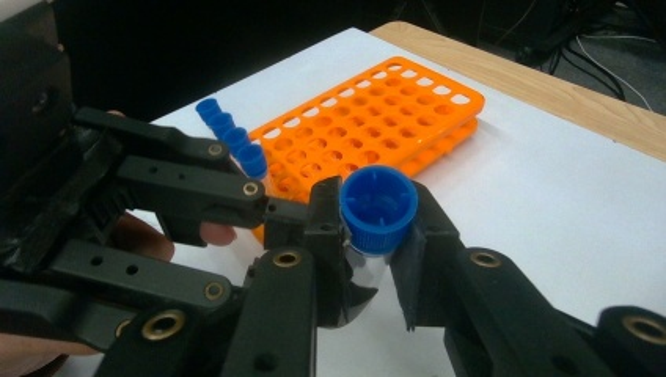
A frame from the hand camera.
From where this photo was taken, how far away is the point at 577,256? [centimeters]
25
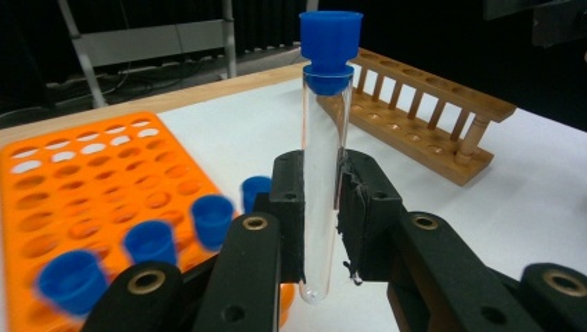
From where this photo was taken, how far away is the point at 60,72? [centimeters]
177
